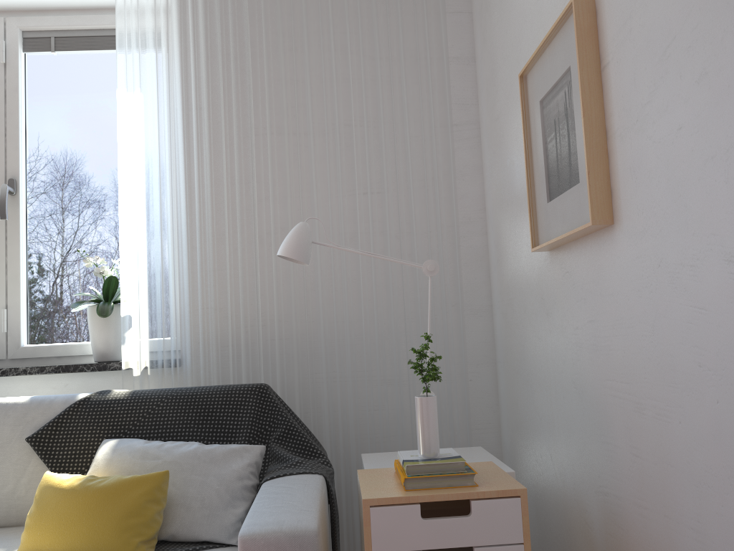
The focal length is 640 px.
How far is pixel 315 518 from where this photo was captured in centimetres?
137

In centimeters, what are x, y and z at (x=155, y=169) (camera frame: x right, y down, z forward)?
(-80, -44, 240)

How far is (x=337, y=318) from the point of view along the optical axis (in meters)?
2.39

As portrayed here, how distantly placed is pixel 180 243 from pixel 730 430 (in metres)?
1.90

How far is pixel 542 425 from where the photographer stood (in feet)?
6.39

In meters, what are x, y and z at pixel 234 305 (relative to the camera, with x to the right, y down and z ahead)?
(-0.49, 0.07, 2.35)

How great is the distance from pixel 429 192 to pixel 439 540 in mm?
1431

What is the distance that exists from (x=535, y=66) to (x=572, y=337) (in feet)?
2.42

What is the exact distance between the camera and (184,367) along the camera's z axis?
2.33 meters

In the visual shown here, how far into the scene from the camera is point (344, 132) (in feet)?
7.97

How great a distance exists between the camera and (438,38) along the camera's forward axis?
2476mm

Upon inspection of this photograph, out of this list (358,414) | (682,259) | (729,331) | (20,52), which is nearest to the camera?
(729,331)

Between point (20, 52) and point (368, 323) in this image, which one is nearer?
point (368, 323)

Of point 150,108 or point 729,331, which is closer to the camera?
point 729,331

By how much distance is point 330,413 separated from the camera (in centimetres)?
237

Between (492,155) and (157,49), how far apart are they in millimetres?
1331

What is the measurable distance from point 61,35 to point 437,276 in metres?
1.92

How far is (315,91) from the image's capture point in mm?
2444

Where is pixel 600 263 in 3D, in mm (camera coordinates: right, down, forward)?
(541, -53, 1473)

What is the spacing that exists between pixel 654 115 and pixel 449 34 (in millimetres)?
1553

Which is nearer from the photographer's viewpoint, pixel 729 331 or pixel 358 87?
pixel 729 331

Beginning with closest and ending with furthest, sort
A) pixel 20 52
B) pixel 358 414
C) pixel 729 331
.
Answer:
pixel 729 331 < pixel 358 414 < pixel 20 52

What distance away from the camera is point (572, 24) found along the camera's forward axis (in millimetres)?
1459
